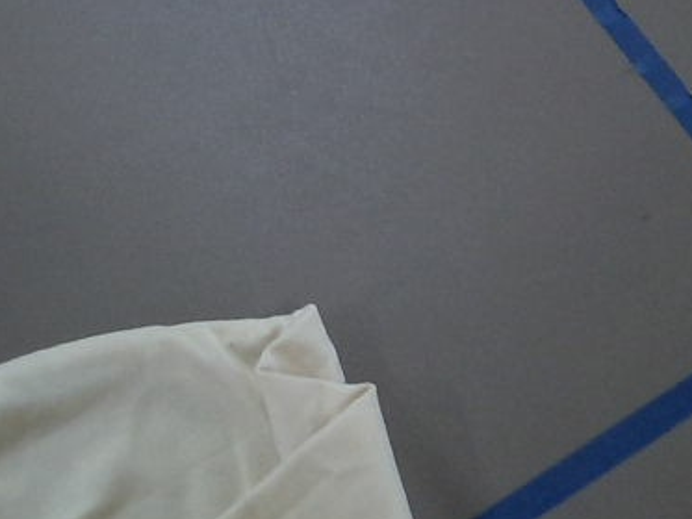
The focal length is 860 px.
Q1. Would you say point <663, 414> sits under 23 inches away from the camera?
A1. Yes.

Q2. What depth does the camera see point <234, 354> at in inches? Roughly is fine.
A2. 10

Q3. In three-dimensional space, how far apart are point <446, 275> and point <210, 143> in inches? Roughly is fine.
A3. 4

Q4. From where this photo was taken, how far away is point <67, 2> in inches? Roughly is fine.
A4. 12

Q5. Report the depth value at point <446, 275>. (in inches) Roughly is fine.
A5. 11

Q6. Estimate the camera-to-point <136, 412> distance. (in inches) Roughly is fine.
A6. 10

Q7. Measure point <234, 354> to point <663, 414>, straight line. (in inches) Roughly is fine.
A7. 5

